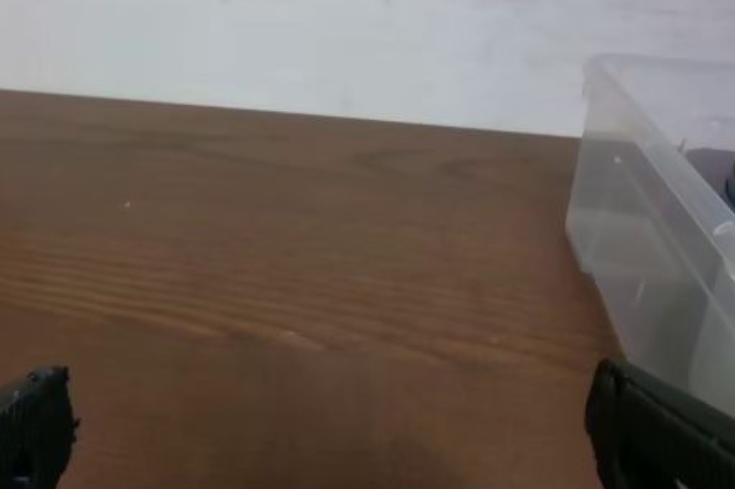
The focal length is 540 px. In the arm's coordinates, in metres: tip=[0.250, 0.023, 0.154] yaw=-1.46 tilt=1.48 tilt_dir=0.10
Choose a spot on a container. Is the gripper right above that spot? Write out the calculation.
Container: pixel (702, 296)
Going straight down, the gripper lands: below the image
Error right in the image ~ 0.171 m
Error up in the image ~ 0.113 m
Image right, in the arm's axes = (cos(yaw), sin(yaw)) = (cos(-1.46), sin(-1.46)) = (0.111, -0.994)
Image up, in the arm's axes = (-sin(yaw), cos(yaw)) = (0.994, 0.111)
Move = error right * image right + error up * image up = 0.171 * (0.111, -0.994) + 0.113 * (0.994, 0.111) = (0.131, -0.157) m
New position = tip + move = (0.250, 0.023) + (0.131, -0.157) = (0.381, -0.134) m
Distance to move = sqrt(0.131**2 + (-0.157)**2) = 0.204 m
Lined up (within 0.02 m)? 0.204 >= 0.02, so no
